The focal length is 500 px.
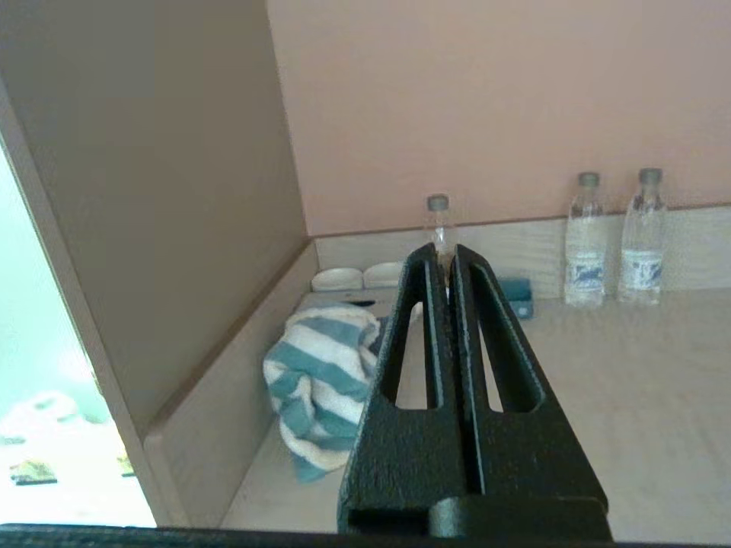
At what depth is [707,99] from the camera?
0.734m

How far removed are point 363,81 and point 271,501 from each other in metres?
0.612

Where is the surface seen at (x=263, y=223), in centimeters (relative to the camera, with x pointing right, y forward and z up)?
(-14.3, 71.5, 7.2)

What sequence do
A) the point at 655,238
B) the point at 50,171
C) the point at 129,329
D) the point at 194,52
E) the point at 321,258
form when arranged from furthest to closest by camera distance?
the point at 321,258
the point at 655,238
the point at 194,52
the point at 129,329
the point at 50,171

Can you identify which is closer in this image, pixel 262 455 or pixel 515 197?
pixel 262 455

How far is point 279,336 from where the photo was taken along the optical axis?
707mm

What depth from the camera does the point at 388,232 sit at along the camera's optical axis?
0.877m

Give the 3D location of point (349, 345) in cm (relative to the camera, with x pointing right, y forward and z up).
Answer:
(-1.9, 59.9, -8.5)

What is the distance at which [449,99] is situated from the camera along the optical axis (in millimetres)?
783

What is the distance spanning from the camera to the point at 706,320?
28.81 inches

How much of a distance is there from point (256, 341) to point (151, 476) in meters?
0.220

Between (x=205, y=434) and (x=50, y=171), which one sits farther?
(x=205, y=434)

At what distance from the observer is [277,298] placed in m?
0.717

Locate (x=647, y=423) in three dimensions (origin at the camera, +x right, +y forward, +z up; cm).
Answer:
(32.7, 54.9, -17.3)

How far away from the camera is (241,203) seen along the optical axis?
2.144ft

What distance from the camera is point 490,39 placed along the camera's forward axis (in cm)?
74.0

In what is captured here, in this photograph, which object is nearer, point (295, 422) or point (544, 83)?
point (295, 422)

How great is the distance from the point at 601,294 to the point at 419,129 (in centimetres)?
40.9

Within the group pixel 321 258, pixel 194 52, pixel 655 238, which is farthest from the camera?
pixel 321 258

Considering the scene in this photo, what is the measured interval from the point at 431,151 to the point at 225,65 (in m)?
0.348

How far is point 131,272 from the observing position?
1.447 ft

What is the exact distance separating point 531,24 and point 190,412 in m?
0.694

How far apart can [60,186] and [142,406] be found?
0.195 metres
